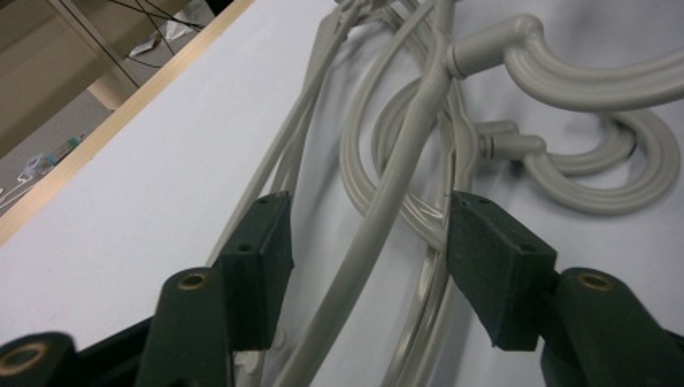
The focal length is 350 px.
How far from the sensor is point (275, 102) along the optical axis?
29.9cm

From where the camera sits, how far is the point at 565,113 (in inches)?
8.04

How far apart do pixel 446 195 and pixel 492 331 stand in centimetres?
11.2

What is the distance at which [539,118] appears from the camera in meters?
0.208

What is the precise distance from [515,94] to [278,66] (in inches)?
8.28

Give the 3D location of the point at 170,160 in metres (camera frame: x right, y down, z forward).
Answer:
(-0.146, -0.028, 0.296)

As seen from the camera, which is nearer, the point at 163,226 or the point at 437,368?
the point at 437,368

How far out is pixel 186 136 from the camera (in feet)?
1.014

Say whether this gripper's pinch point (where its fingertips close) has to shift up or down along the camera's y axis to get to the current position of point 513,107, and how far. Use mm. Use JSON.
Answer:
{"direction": "up", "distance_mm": 62}

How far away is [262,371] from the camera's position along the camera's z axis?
0.166 meters

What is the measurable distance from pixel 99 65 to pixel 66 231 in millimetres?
1370

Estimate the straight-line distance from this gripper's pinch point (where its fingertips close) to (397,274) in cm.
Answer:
7.5

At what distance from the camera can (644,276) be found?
0.145 metres

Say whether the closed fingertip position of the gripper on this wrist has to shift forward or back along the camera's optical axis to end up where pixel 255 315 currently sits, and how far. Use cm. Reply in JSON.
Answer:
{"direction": "back", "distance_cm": 3.8}

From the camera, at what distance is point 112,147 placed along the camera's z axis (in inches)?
13.18

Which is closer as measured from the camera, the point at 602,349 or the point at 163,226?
the point at 602,349

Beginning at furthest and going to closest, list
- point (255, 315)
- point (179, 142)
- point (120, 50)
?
point (120, 50)
point (179, 142)
point (255, 315)

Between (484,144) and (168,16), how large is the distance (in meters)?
1.630

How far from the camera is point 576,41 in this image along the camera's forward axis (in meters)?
0.234

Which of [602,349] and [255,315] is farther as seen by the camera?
[255,315]

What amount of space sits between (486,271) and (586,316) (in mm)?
26

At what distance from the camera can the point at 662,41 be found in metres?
0.213

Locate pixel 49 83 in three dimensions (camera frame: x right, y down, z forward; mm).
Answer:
(-1045, -395, 1238)

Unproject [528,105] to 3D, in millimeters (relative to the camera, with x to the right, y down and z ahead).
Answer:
(116, -55, 216)

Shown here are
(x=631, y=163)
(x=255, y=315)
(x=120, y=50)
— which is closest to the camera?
(x=255, y=315)

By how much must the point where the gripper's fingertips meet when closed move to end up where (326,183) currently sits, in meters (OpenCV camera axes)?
(-0.020, -0.014, 0.115)

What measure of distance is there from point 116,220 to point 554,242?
11.59 inches
